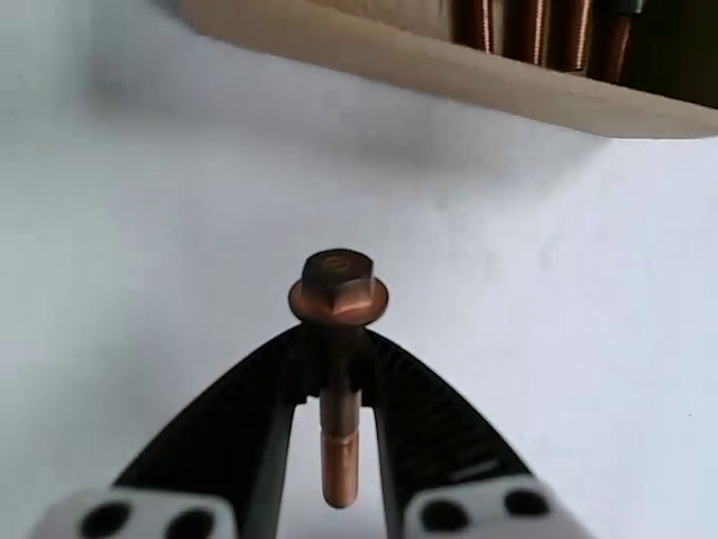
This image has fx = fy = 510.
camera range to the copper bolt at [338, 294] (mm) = 111
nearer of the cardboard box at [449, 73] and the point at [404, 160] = cardboard box at [449, 73]
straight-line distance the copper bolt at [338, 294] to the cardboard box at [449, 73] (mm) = 99
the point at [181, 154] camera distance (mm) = 208
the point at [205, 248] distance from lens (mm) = 216
